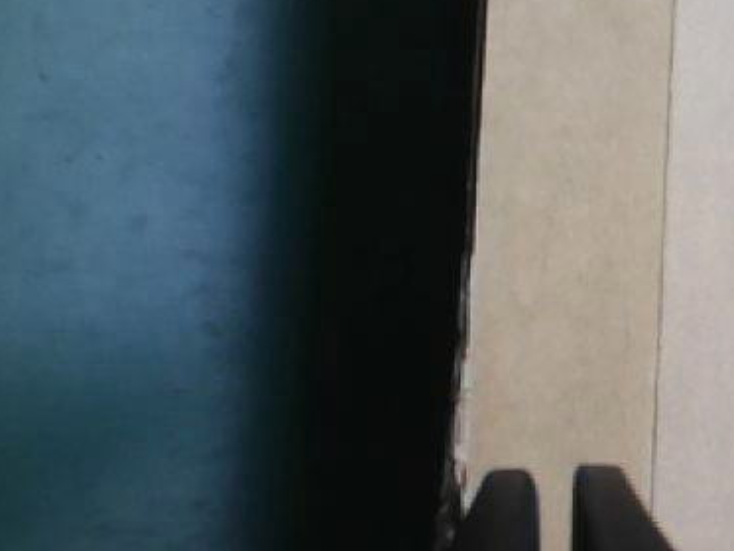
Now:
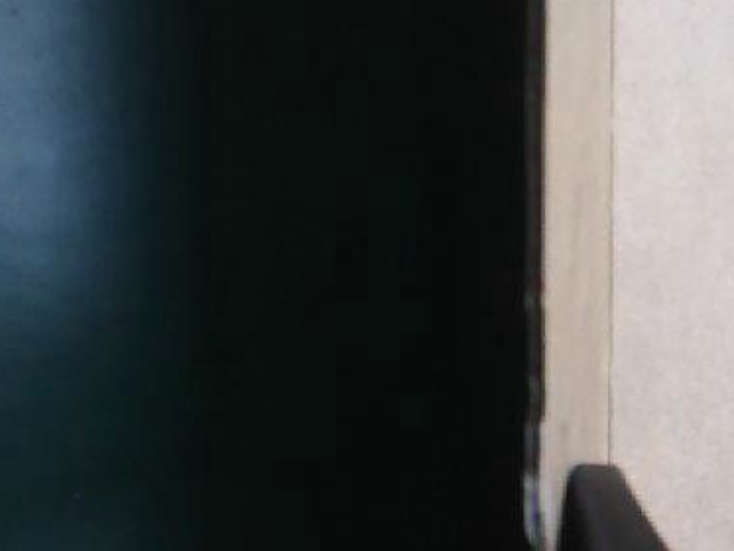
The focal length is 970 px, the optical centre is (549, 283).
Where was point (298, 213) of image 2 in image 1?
[446, 211]
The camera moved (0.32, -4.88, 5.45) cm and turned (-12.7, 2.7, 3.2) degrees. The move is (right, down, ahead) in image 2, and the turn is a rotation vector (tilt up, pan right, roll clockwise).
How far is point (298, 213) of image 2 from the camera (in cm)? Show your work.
Match in image 1: (446, 211)
Lens distortion: small
Without the rotation = (446, 211) rotated by (12.7, -2.7, -3.2) degrees = (384, -6)
Disparity in y = -6 - 213 = -219 px
Pixels from centre = -6 - 283 = -289 px
Depth = (focal length · move down - pixels from centre · move ahead) / disparity = (970 · (-4.88) - (-289) · 5.45) / (-219) = (-4733.6 - (-1575.05)) / (-219) = -3158.55 / (-219) = 14.4 cm
